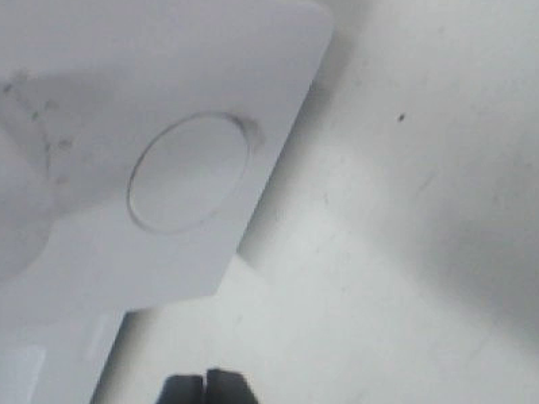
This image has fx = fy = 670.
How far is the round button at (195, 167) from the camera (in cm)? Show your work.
True size ≈ 3.5 cm
Endpoints: (131, 215), (244, 131)
Apparent size = √((244 - 131)² + (215 - 131)²) = 141 px
Depth = focal length × true size / apparent size = 670 × 3.5 / 141 = 16.6 cm
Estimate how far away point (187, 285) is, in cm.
19.6
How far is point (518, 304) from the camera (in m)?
0.154
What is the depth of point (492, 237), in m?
0.157
